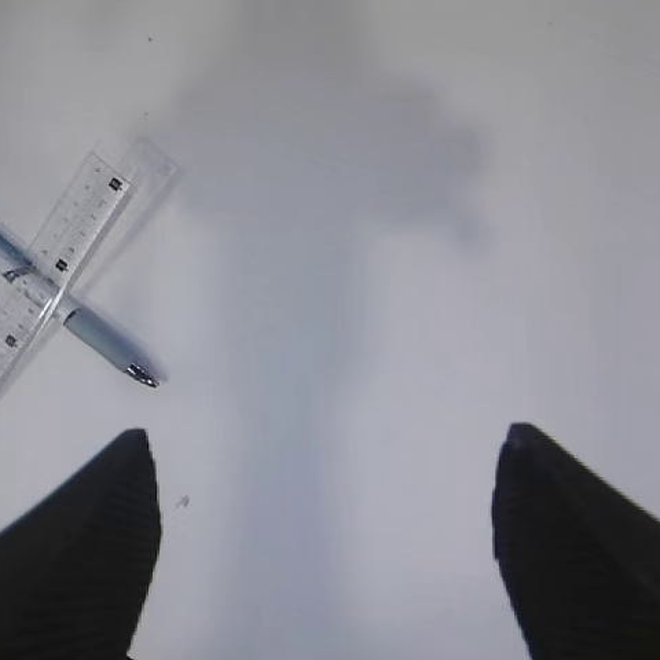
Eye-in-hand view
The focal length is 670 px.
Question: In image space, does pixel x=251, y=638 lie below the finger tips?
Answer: Yes.

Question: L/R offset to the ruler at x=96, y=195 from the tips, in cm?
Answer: Taken left-right from the claw, the ruler at x=96, y=195 is located 10.3 cm to the left.

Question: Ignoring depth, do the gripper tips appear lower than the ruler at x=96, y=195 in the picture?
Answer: Yes.

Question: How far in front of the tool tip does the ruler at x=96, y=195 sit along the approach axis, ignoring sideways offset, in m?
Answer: Along where the gripper points, the separation between its tips and the ruler at x=96, y=195 is 0.219 m.

